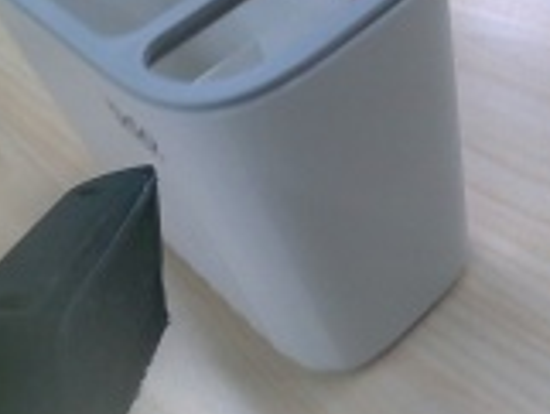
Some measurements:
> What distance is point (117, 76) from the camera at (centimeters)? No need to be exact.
Maybe 15 centimeters.
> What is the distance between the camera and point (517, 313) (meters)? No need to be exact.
Roughly 0.22 meters.
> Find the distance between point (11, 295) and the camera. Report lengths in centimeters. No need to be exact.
7 centimeters from the camera.
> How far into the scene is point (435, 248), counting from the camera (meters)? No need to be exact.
Point (435, 248) sits about 0.20 meters away.
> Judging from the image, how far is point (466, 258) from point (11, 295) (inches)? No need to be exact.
Straight line: 7 inches.
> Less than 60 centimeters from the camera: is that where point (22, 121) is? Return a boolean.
true
